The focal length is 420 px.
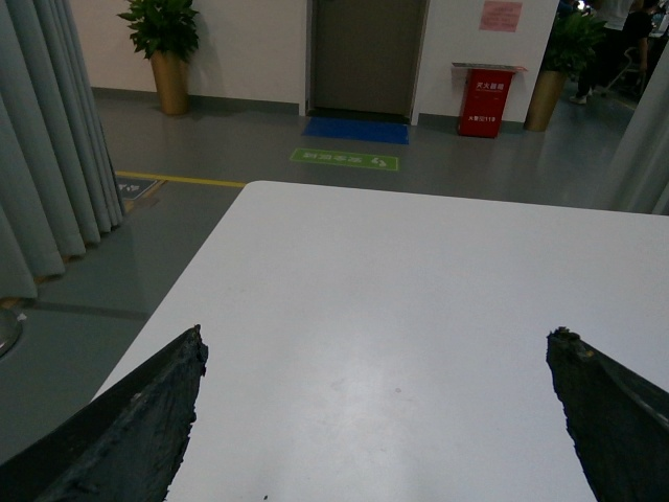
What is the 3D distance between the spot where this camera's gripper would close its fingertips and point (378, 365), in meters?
0.30

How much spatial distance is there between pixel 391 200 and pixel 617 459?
0.67 meters

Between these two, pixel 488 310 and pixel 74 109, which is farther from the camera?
pixel 74 109

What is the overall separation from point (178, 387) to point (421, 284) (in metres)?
0.45

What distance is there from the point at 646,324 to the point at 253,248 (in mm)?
479

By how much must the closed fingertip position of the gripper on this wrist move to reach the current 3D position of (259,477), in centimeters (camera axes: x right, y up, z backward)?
(-6.1, -13.1, -18.5)

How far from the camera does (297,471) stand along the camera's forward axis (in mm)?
293

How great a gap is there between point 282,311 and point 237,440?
0.16 meters

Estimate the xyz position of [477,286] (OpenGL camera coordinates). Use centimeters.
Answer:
(17.6, -3.5, -51.5)

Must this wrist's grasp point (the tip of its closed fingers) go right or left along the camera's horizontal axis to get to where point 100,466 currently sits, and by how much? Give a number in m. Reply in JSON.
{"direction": "left", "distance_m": 0.044}

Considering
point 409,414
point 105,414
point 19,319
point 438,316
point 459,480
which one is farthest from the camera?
point 19,319

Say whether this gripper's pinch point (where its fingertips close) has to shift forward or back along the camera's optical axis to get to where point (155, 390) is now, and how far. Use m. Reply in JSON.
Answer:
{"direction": "back", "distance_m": 0.025}

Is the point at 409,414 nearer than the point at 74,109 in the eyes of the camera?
Yes

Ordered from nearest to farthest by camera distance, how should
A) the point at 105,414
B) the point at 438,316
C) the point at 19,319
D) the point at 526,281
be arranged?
the point at 105,414
the point at 438,316
the point at 526,281
the point at 19,319

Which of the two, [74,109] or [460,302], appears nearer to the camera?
[460,302]

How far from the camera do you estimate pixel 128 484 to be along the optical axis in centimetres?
7.0

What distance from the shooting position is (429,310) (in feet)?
1.53

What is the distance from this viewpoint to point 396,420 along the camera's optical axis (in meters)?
0.33

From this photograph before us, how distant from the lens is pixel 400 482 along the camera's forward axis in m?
0.29

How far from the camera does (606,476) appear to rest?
3.13 inches

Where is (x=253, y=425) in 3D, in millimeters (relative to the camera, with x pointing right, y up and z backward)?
(-63, -130, -323)

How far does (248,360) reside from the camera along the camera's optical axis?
1.262 feet

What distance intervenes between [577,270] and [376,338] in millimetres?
324

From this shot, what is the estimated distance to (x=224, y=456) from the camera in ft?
0.98

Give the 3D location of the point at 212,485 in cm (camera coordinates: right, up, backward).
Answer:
(-8.2, -15.4, -28.0)

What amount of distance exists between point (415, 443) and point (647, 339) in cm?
30.7

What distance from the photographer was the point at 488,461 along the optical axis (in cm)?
30.5
